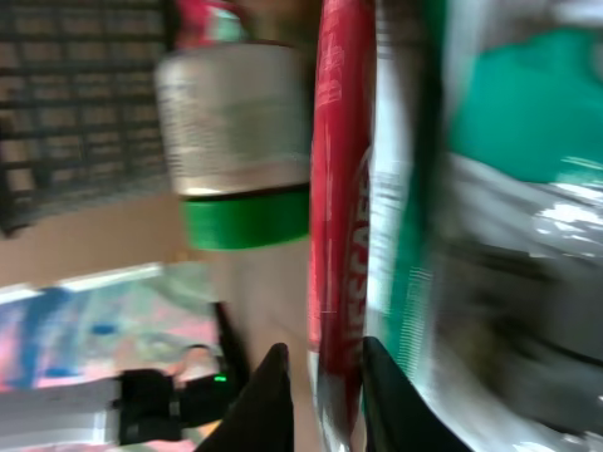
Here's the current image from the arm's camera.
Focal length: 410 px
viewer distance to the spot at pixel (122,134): 54.4cm.
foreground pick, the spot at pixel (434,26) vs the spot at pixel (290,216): The spot at pixel (434,26).
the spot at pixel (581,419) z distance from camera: 6.7cm.
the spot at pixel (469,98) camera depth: 7.7cm.
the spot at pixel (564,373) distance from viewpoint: 6.8cm.
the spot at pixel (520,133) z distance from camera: 6.6cm.
